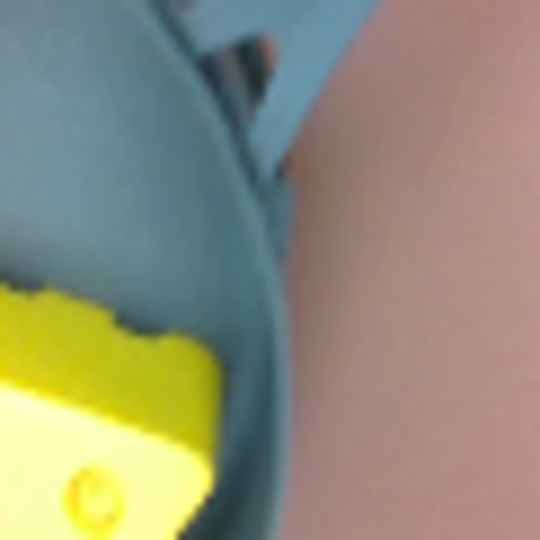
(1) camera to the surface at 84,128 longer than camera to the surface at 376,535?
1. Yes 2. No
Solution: 2.
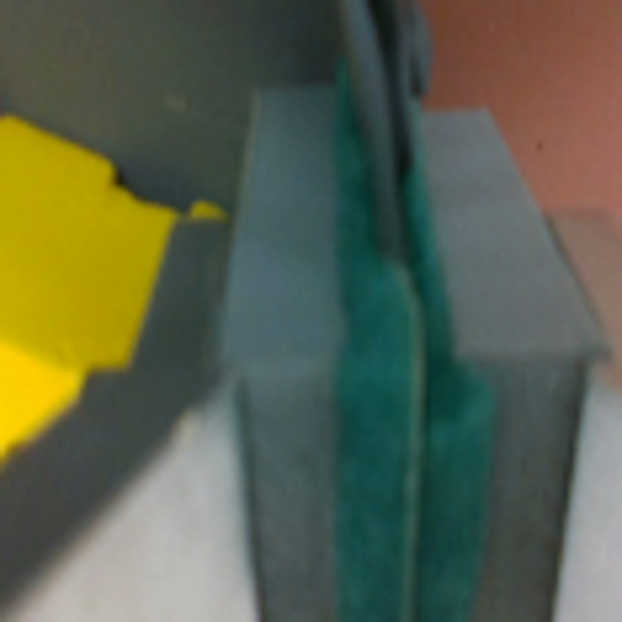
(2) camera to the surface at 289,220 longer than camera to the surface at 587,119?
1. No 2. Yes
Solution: 1.
